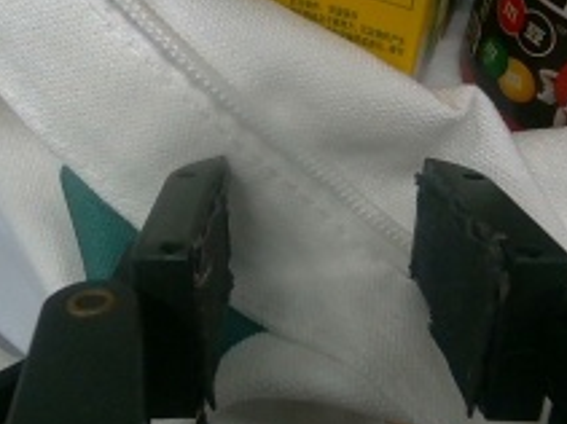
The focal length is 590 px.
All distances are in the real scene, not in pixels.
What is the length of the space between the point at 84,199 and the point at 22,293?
0.089 feet

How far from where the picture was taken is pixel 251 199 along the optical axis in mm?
101

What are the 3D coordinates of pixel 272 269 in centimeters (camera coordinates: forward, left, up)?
(10.4, 0.2, -1.0)

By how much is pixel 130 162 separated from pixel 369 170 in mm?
42

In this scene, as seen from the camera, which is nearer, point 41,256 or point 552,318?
point 552,318

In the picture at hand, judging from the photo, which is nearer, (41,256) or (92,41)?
(92,41)

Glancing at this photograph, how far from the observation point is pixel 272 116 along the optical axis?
3.88 inches

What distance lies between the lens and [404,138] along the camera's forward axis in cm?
10.2

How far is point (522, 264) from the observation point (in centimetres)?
6.3

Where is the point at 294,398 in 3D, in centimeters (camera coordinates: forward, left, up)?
(9.9, -0.2, -3.1)

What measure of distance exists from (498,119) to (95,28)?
0.233ft

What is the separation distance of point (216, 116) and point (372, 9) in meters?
0.04

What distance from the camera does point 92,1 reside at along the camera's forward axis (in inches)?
3.69

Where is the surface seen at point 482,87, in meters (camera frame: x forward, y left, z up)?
(0.135, -0.046, 0.029)

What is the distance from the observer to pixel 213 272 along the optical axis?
74mm

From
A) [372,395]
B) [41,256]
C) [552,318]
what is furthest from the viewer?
[41,256]

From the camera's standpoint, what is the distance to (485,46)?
129 mm

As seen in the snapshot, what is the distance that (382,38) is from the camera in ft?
0.38

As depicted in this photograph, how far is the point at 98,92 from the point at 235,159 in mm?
27

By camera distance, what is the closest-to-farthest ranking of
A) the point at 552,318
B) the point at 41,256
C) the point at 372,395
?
1. the point at 552,318
2. the point at 372,395
3. the point at 41,256

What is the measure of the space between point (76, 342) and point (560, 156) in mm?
90

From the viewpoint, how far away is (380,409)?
0.10 meters

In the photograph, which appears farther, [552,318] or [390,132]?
[390,132]
